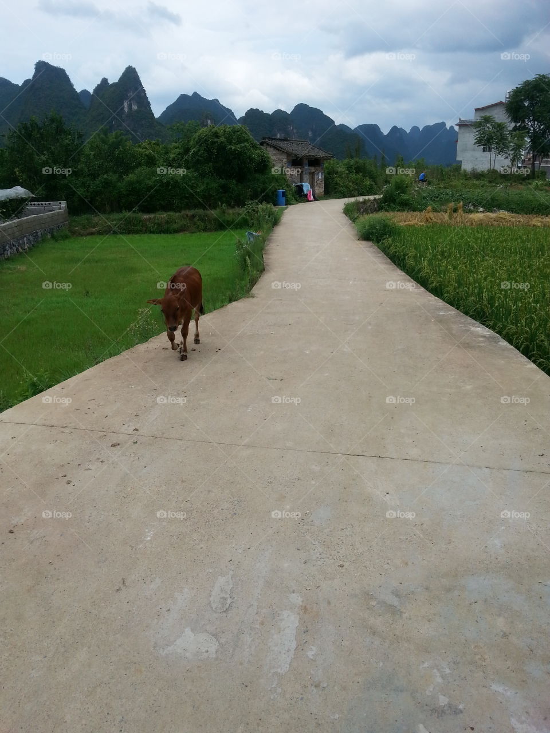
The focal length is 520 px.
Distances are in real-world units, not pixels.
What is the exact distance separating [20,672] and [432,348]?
191 inches

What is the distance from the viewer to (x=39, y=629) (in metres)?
2.27

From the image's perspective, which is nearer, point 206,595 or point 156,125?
point 206,595

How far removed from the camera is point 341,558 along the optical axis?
265cm

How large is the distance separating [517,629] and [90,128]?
5641cm

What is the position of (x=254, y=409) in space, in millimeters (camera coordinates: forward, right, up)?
(4344, -171, -360)

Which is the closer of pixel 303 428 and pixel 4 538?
pixel 4 538

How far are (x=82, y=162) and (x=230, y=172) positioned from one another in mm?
6422

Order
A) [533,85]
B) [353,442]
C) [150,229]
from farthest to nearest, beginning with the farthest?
[533,85] > [150,229] > [353,442]

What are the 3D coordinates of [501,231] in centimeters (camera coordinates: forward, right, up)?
(1541, 677, 403)

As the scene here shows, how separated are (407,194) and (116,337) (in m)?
21.7

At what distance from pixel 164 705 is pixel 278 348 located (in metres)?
4.19

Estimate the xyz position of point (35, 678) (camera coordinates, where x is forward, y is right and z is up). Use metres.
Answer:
(2.06, -0.96, -1.25)

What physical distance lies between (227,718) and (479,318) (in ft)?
20.7

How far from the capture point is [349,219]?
65.6 feet

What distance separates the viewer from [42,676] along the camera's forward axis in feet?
6.77

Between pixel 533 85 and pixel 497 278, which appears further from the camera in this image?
pixel 533 85

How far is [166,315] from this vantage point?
5195 millimetres

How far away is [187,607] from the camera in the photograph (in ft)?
7.75

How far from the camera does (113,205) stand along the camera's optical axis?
22.4 metres

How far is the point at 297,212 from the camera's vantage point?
74.9 feet

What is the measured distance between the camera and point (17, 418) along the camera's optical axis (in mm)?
4176

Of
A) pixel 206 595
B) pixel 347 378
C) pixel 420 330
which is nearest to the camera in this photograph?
pixel 206 595
